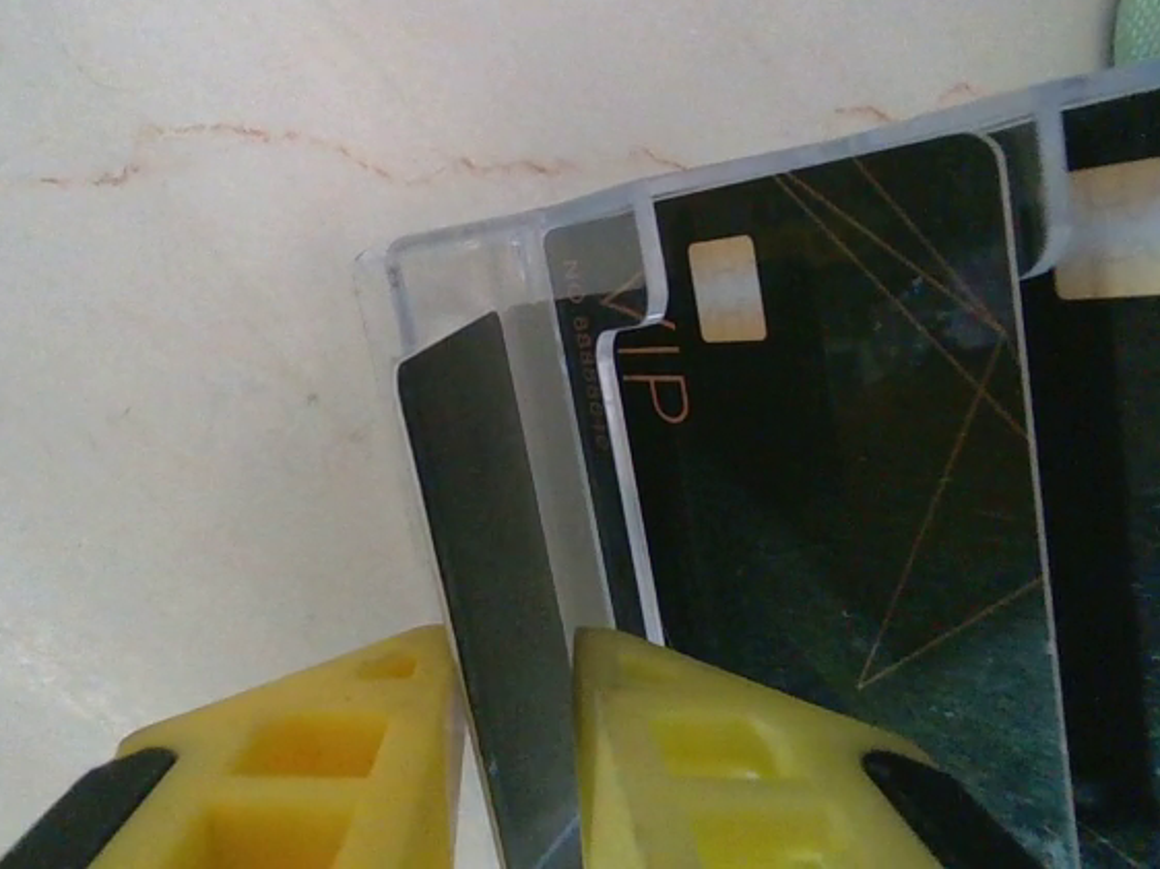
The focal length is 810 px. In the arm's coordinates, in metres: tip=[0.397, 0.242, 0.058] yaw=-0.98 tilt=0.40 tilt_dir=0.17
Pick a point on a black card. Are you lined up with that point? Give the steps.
Black card: at (477, 477)
Going straight down, the gripper lands at: (523, 663)
Offset right in the picture ~ -0.005 m
Offset up in the picture ~ 0.023 m
Picture right, in the arm's axes = (cos(yaw), sin(yaw)) = (cos(-0.98), sin(-0.98)) = (0.557, -0.830)
Picture up, in the arm's axes = (-sin(yaw), cos(yaw)) = (0.830, 0.557)
Move = offset right * picture right + offset up * picture up = -0.005 * (0.557, -0.830) + 0.023 * (0.830, 0.557) = (0.016, 0.017) m
New position = tip + move = (0.397, 0.242) + (0.016, 0.017) = (0.413, 0.259) m
Length of the move = sqrt(0.016**2 + 0.017**2) = 0.023 m
Lined up (within 0.02 m)? 0.023 >= 0.02, so no
